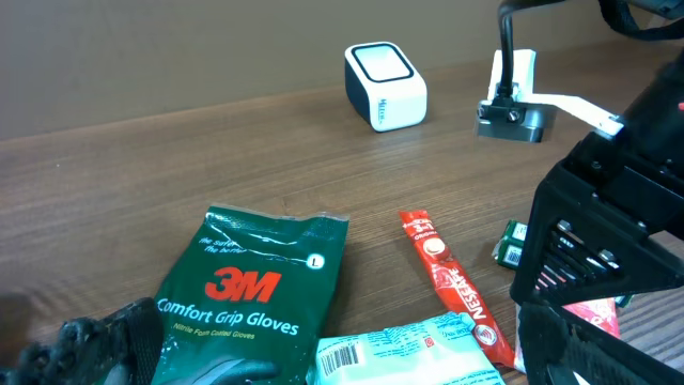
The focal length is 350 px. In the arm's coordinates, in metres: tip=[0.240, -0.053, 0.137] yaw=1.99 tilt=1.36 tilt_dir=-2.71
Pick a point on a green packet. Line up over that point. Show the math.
Green packet: at (243, 298)
Going straight down, the gripper lands: below the picture
Gap right in the picture ≈ -0.076 m
Gap up in the picture ≈ 0.096 m
Picture right, in the arm's axes = (cos(yaw), sin(yaw)) = (cos(1.99), sin(1.99)) = (-0.407, 0.913)
Picture up, in the arm's axes = (-sin(yaw), cos(yaw)) = (-0.913, -0.407)
Move = gap right × picture right + gap up × picture up = -0.076 × (-0.407, 0.913) + 0.096 × (-0.913, -0.407) = (-0.057, -0.108) m
Goal = tip + move = (0.240, -0.053) + (-0.057, -0.108) = (0.183, -0.161) m
Distance to move = √((-0.057)² + (-0.108)²) = 0.122 m
Lined up before moving (within 0.02 m)? 0.122 ≥ 0.02, so no
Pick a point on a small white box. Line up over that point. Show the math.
Small white box: at (386, 86)
Going straight down, the gripper lands: below the picture
Gap right in the picture ≈ 0.053 m
Gap up in the picture ≈ 0.398 m
Picture right, in the arm's axes = (cos(yaw), sin(yaw)) = (cos(1.99), sin(1.99)) = (-0.407, 0.913)
Picture up, in the arm's axes = (-sin(yaw), cos(yaw)) = (-0.913, -0.407)
Move = gap right × picture right + gap up × picture up = 0.053 × (-0.407, 0.913) + 0.398 × (-0.913, -0.407) = (-0.385, -0.114) m
Goal = tip + move = (0.240, -0.053) + (-0.385, -0.114) = (-0.145, -0.167) m
Distance to move = √((-0.385)² + (-0.114)²) = 0.402 m
Lined up before moving (within 0.02 m)? 0.402 ≥ 0.02, so no
